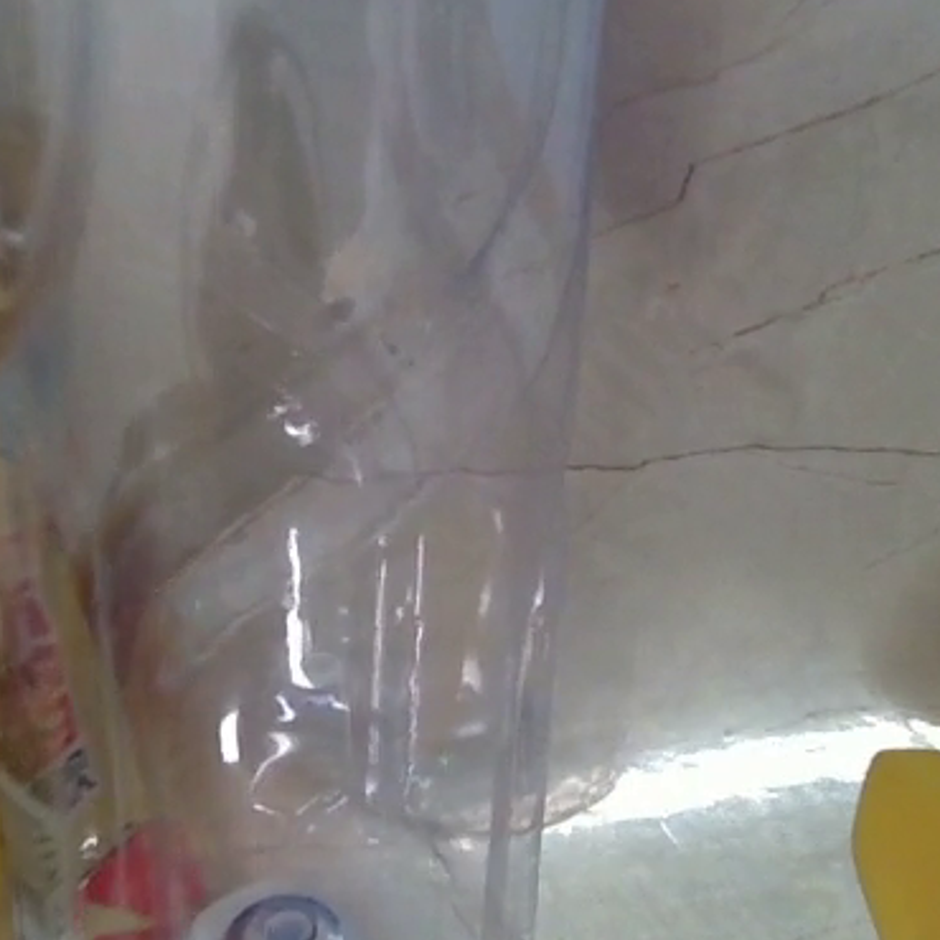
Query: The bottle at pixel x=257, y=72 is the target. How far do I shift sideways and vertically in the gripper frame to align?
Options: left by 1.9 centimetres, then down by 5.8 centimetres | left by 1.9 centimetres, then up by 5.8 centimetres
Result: left by 1.9 centimetres, then up by 5.8 centimetres
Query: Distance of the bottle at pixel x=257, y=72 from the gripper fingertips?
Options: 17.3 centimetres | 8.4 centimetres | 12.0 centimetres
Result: 8.4 centimetres
